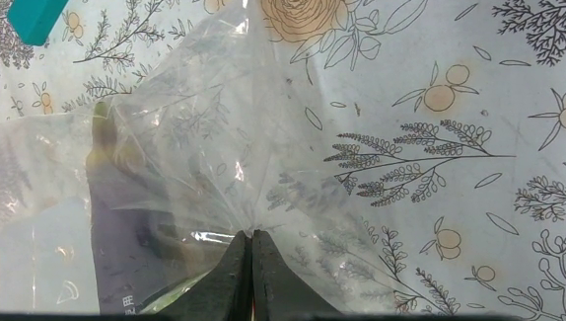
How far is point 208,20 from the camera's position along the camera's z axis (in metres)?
0.218

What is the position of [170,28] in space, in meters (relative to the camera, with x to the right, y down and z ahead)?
(-0.062, -0.071, 0.232)

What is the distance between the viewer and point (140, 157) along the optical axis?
235 mm

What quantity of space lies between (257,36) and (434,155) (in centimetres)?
9.9

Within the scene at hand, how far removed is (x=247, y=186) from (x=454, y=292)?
10.8cm

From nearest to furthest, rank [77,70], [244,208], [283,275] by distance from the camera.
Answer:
[283,275], [244,208], [77,70]

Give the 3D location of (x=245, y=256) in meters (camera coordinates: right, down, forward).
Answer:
(-0.011, 0.027, 0.117)

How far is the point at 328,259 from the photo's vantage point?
210 millimetres

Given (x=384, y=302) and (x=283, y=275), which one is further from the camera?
(x=384, y=302)

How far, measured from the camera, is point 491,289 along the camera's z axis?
0.597 ft

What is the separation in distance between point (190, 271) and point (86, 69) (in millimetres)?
145

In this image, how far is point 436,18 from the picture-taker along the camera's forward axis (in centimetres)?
17.6

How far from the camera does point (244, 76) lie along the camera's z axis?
0.215 meters

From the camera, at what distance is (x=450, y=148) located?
181 mm

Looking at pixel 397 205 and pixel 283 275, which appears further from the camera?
pixel 397 205

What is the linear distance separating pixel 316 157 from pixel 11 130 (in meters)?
0.231

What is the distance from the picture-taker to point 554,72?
162 millimetres

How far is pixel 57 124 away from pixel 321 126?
0.186 m

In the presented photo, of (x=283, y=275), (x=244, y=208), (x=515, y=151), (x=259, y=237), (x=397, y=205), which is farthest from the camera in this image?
(x=244, y=208)

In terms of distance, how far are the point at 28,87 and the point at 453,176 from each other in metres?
0.281

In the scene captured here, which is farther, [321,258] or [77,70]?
[77,70]

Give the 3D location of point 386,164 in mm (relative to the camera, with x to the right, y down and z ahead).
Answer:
(45, 2, 193)

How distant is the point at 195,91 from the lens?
0.227m
